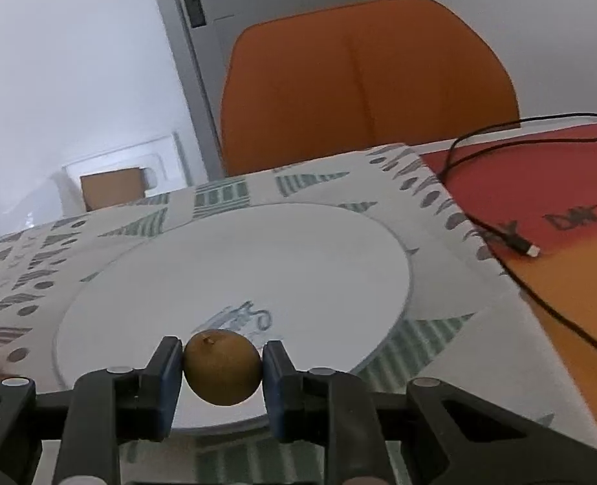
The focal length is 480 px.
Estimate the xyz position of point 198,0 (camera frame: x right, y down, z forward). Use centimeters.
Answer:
(-31.6, -81.8, 146.7)

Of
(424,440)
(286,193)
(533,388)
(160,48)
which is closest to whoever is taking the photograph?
(424,440)

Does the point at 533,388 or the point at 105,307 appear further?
the point at 105,307

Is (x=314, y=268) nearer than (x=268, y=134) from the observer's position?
Yes

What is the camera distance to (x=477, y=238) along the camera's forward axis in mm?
294

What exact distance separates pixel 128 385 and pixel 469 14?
141.0cm

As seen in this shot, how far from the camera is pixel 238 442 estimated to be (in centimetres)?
21.4

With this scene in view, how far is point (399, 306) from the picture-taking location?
0.223 m

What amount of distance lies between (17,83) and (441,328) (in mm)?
1791

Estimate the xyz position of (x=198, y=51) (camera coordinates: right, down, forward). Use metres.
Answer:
(-0.327, -0.656, 1.543)

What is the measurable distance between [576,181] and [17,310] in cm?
49.2

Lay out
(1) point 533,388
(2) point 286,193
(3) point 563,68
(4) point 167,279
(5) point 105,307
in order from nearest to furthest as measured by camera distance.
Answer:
1. (1) point 533,388
2. (5) point 105,307
3. (4) point 167,279
4. (2) point 286,193
5. (3) point 563,68

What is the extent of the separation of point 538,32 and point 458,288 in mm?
926

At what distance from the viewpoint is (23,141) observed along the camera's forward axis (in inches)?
63.07

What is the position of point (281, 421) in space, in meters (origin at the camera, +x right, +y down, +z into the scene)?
(-0.003, 0.037, 0.094)

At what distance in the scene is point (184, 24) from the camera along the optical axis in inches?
58.77

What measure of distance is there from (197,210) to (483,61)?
519mm

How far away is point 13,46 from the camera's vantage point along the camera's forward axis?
1446mm

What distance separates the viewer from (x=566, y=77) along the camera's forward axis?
872 mm

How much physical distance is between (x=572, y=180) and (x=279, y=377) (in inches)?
15.36

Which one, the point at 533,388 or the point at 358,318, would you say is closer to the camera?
the point at 533,388

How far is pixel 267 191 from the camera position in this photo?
472mm

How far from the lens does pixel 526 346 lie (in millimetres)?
215
